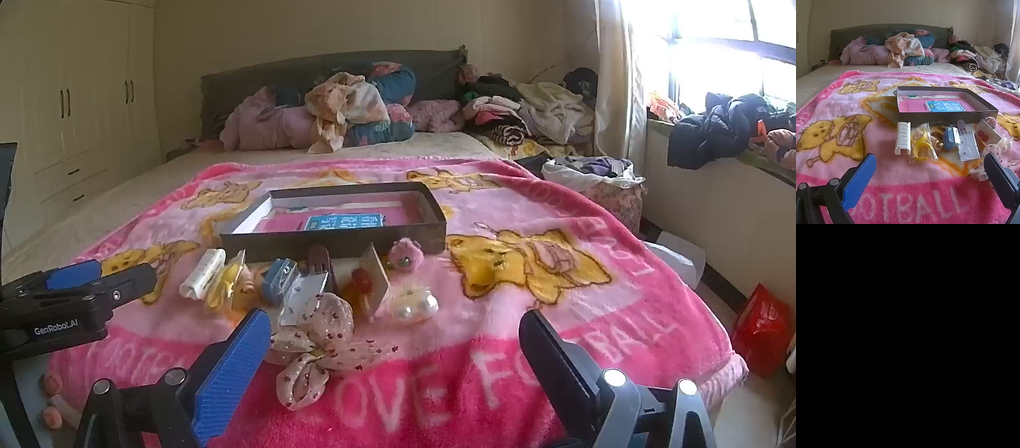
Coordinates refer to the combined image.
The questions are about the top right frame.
Need depth of the red cherry card at (982, 135) from the camera. Report lengths in inches. A rough figure will do.
Its depth is about 11 inches.

i need the depth for the pink cartoon blanket at (908, 198)
Report lengths in inches. A rough figure will do.
It's roughly 7 inches from the lens.

How far off is the shallow dark box at (946, 116) from whoever took this picture? Report lengths in inches. A rough figure will do.
12 inches.

the depth at pixel (860, 79)? Report lengths in inches. A rough figure will do.
28 inches.

What depth does the camera see the white comb clip at (903, 139) at? Report lengths in inches. A rough figure will do.
That's 9 inches.

camera to the blue clip at (949, 139) distance pls
Report lengths in inches. A rough figure will do.
Its depth is about 10 inches.

When you look at this photo, can you tell me which of the two, pixel (830, 119) or pixel (976, 214), is positioned farther away from the camera that took it?
Pixel (830, 119) is the more distant one.

